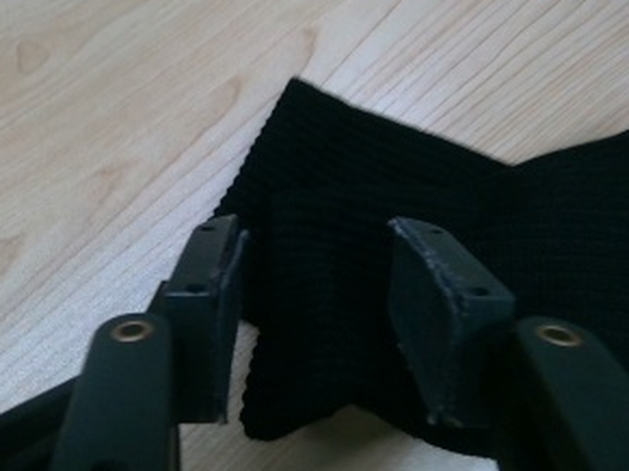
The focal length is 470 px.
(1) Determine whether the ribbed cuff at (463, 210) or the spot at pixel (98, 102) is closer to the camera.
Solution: ribbed cuff at (463, 210)
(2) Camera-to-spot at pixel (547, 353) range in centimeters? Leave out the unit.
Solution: 6.6
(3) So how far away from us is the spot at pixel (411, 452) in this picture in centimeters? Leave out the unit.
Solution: 11.6
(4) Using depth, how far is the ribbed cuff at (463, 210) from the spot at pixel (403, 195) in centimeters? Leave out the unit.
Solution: 1.5
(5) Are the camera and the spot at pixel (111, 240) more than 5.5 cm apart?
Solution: Yes
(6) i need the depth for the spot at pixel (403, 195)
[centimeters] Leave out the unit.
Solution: 12.1
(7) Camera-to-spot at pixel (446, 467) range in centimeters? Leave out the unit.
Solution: 11.4
